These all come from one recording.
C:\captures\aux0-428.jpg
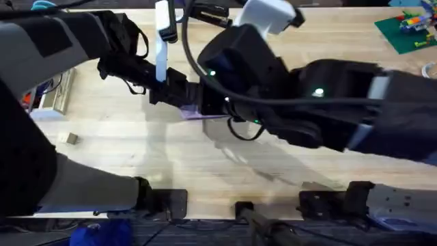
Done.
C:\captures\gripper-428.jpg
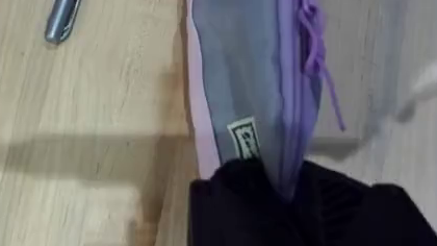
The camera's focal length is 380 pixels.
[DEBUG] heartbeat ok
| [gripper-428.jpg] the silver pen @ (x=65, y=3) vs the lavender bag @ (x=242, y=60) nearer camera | The lavender bag |
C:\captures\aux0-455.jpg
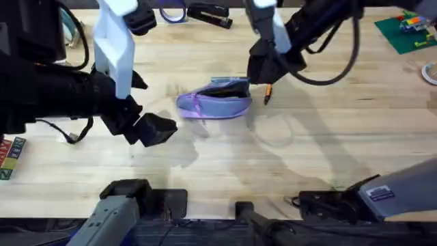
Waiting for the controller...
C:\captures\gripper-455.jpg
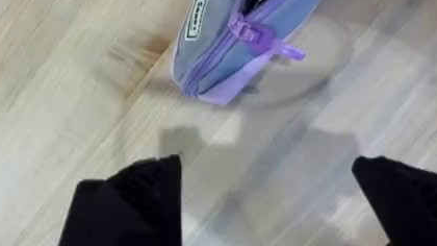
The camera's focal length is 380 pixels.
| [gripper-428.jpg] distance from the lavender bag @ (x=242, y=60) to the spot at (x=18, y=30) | 15.9 cm |
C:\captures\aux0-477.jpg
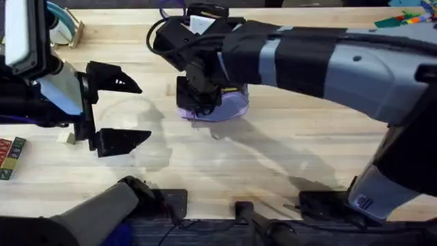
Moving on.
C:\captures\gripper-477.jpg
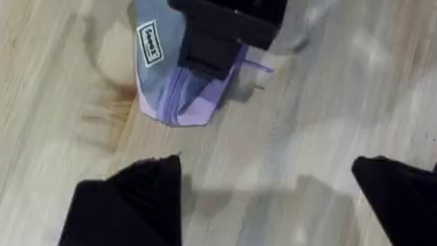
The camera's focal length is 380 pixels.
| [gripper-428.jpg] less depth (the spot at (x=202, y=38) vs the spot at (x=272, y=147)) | The spot at (x=272, y=147) |
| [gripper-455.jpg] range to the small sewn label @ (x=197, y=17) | 31.9 cm |
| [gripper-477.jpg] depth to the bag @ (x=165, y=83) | 31.6 cm |
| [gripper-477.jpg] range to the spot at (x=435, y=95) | 38.1 cm |
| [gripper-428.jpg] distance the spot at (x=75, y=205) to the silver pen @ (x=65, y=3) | 13.5 cm |
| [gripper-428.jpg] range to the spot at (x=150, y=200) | 25.1 cm |
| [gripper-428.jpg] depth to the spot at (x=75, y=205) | 23.9 cm |
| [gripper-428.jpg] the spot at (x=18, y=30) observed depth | 24.7 cm |
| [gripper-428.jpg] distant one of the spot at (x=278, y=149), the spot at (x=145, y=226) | The spot at (x=145, y=226) |
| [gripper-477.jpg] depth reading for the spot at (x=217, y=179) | 36.0 cm |
